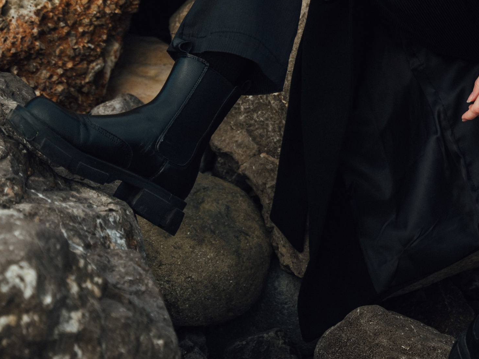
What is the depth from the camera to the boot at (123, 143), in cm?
267.0
